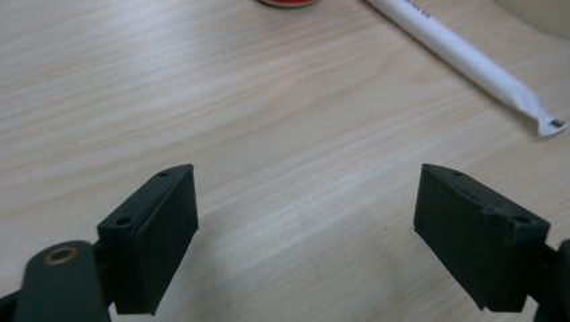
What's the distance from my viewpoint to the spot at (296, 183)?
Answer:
That's 13 centimeters.
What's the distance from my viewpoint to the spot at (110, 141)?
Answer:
That's 13 centimeters.
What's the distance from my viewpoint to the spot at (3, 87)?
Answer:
That's 14 centimeters.
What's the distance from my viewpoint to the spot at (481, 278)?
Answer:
That's 7 centimeters.
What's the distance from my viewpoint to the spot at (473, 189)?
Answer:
That's 8 centimeters.
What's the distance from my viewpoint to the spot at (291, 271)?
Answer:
That's 11 centimeters.
